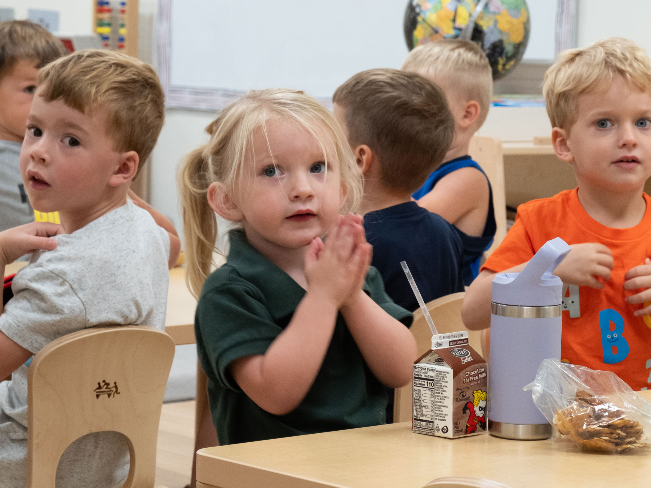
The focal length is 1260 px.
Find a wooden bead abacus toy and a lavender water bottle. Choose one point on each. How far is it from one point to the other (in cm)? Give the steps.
Wooden bead abacus toy: pixel (117, 20), depth ≈ 473.6 cm
Lavender water bottle: pixel (524, 341), depth ≈ 124.6 cm
Gap in the image plane ≈ 145.7 cm
Depth gap = 473.6 - 124.6 = 349.0 cm
Total distance = sqrt(gap in the image plane^2 + depth gap^2) = sqrt(145.7^2 + 349.0^2) = 378.2 cm
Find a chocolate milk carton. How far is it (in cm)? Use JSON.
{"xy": [450, 388], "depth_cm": 124.1}
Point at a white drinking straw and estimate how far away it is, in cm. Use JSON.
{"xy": [419, 298], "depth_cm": 130.7}
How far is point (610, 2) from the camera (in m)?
3.434
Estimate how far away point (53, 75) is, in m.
1.606
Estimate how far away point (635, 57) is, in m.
1.667
